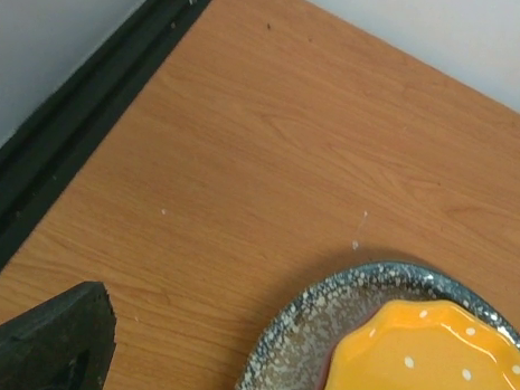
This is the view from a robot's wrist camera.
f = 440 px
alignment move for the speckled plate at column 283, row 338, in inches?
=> Left 0.9 in, then down 6.7 in
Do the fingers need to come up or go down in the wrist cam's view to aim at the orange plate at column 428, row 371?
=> Down
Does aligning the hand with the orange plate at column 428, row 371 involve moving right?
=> Yes
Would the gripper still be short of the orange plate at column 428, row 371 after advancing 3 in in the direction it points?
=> Yes
